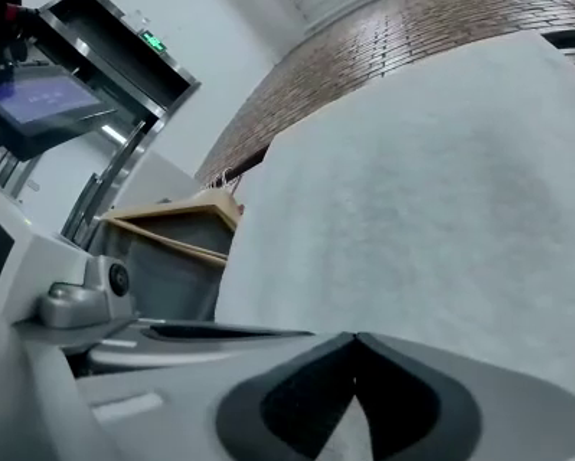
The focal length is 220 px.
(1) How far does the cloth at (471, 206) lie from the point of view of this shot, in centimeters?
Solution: About 9.5 cm.
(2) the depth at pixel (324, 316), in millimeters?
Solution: About 150 mm.
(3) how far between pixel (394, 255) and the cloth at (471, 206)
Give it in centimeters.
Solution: About 5.8 cm.
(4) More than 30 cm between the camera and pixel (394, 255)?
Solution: No.
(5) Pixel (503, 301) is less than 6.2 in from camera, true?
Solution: Yes.
